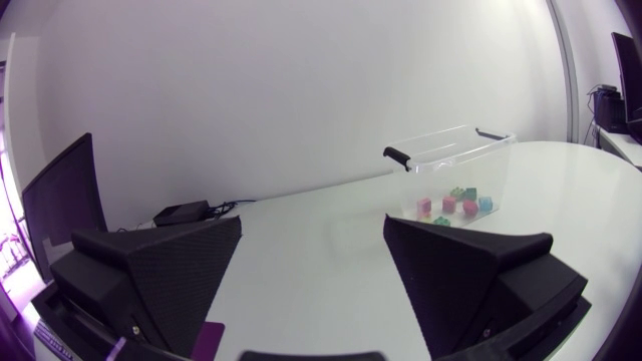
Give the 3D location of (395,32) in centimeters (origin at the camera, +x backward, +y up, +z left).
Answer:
(-65.8, 45.6, -29.2)

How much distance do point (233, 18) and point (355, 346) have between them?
94.4 cm

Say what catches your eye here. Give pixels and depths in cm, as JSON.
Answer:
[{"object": "container", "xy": [446, 141], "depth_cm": 50.5}]

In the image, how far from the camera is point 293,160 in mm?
811

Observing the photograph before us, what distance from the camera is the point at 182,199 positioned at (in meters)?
0.88

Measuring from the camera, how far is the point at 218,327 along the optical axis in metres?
0.30

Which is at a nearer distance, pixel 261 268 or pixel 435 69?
pixel 261 268

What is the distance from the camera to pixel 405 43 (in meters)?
0.67

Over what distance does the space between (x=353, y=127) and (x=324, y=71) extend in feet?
0.71

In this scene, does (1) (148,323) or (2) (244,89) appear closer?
(1) (148,323)

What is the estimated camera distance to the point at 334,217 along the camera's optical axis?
1.990 feet

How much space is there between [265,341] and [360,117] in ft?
2.28

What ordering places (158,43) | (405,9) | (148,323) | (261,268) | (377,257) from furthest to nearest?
(158,43) > (405,9) > (261,268) > (377,257) > (148,323)

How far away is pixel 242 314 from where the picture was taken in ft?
1.09

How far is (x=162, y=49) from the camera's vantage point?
0.69 metres

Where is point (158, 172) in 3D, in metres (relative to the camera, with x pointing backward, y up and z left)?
(-0.848, -0.042, 0.678)

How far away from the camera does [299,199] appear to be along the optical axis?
78.4 cm
